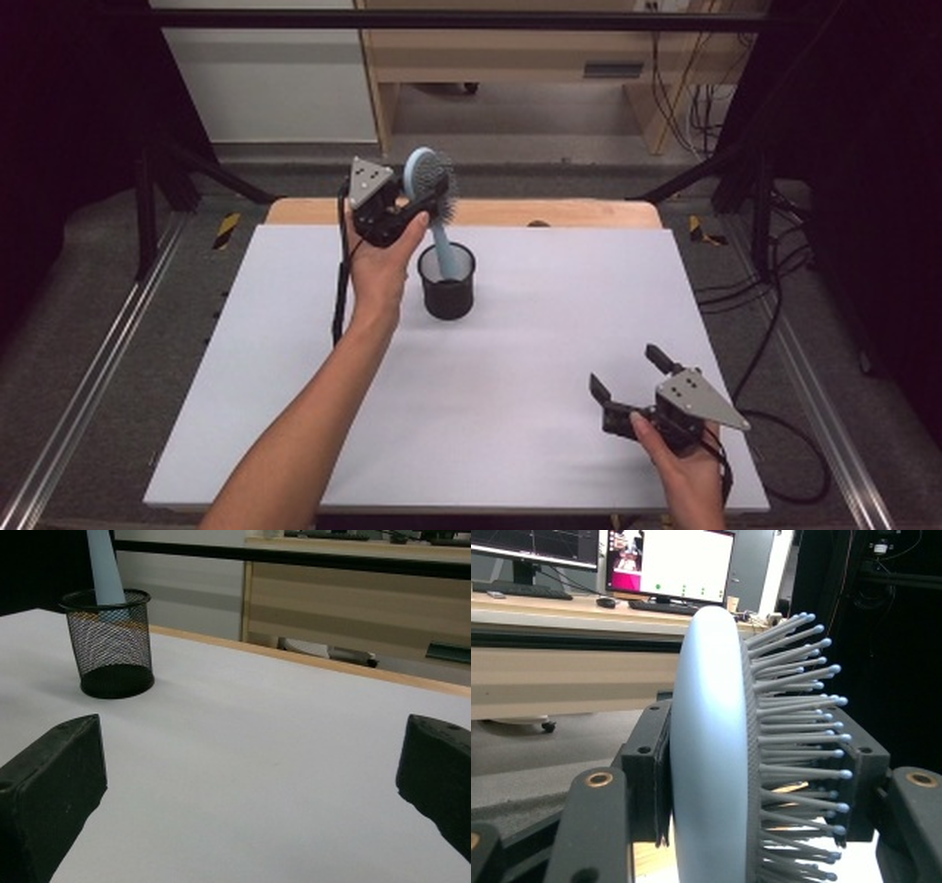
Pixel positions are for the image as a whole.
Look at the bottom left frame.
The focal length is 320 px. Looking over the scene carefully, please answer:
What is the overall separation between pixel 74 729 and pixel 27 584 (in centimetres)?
122.6

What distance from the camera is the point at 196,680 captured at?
15.12 inches

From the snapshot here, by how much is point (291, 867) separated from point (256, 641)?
158.2 centimetres

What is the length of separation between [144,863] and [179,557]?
162.0 cm

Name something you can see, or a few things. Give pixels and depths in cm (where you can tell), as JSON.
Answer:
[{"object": "blue handle", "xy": [103, 567], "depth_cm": 32.1}, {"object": "mesh cup", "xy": [109, 643]}]

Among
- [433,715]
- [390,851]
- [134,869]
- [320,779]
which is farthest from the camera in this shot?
[433,715]

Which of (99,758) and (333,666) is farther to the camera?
(333,666)

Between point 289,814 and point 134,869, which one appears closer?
point 134,869

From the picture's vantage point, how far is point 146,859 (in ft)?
0.58

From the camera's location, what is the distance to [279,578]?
4.647 feet

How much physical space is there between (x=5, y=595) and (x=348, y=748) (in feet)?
3.76

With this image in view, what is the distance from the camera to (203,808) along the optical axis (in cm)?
21.3

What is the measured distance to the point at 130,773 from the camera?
237 mm

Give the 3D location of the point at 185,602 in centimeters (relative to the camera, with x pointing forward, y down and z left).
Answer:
(164.1, -53.6, 26.3)

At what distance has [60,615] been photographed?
0.60 m

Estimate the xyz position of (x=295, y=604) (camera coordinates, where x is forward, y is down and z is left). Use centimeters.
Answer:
(144.5, -45.9, -26.6)

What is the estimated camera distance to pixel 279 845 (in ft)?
0.63

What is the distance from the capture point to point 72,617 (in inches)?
11.71
